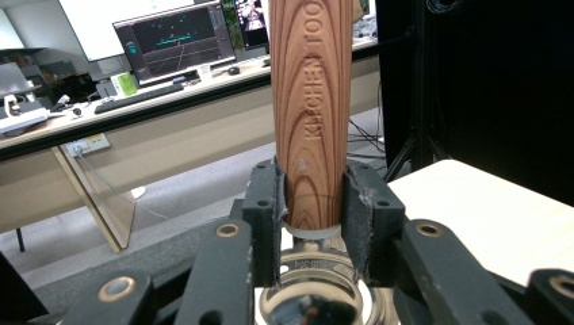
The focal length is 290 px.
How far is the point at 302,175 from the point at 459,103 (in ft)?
4.958

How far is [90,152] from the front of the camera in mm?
1394

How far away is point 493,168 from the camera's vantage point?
4.200 ft

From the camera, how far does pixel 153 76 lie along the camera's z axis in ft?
5.533

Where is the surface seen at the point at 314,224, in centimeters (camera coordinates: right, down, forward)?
(1.0, 2.1, 10.2)

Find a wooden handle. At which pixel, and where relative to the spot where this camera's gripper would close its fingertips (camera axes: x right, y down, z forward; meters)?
(312, 115), offset (-0.002, -0.022, -0.022)

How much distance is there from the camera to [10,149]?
3.524ft

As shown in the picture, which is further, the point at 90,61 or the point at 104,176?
the point at 90,61

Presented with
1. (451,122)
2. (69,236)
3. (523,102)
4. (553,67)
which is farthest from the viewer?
(69,236)

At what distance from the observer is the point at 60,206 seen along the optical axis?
1423mm

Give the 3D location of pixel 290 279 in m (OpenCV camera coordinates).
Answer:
(0.001, 0.036, 0.091)

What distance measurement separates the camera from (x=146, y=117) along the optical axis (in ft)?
4.004

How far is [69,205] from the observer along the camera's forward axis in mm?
1439

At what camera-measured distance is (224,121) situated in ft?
5.238

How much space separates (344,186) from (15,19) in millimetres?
4379

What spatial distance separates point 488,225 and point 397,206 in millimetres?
485

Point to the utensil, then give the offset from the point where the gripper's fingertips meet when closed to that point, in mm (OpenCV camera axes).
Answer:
(312, 298), offset (-2, 33, -26)

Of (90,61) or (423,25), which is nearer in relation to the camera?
(423,25)

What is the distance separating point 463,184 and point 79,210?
2.447 meters
